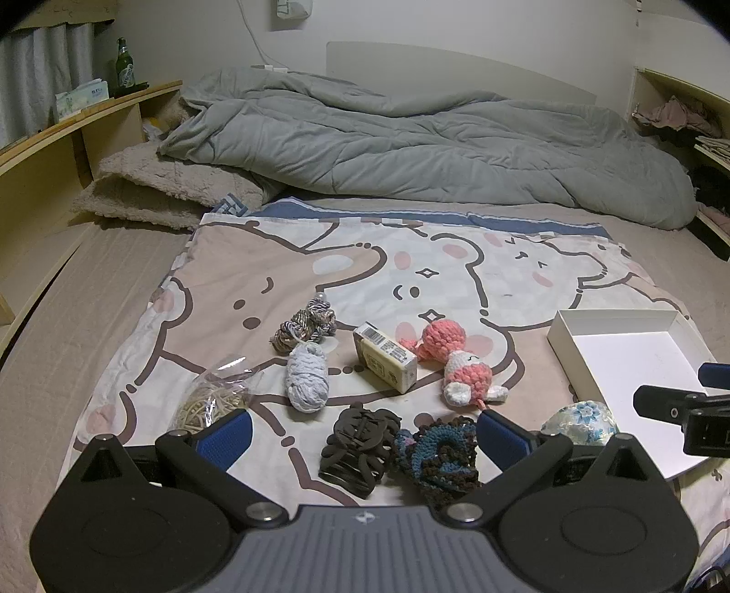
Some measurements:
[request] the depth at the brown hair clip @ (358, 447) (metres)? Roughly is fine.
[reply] 0.29
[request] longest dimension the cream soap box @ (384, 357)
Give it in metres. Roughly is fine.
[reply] 0.09
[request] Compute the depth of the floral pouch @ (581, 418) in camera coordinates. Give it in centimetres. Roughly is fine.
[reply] 30
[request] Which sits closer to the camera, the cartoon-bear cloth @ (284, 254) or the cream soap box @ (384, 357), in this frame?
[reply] cream soap box
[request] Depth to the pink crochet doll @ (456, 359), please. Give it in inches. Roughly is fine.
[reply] 14
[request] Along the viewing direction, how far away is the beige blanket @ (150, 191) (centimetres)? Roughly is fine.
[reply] 62
